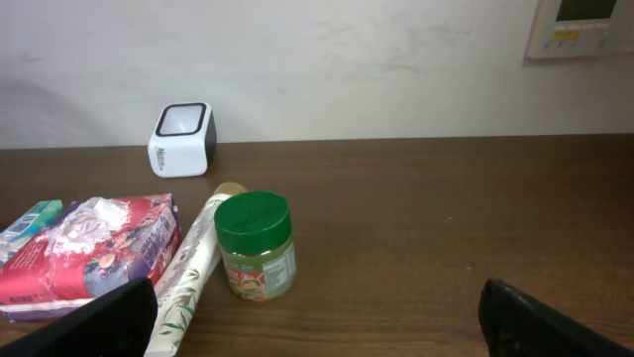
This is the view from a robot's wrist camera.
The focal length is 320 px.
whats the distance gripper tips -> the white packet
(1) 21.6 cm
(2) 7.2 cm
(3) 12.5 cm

1

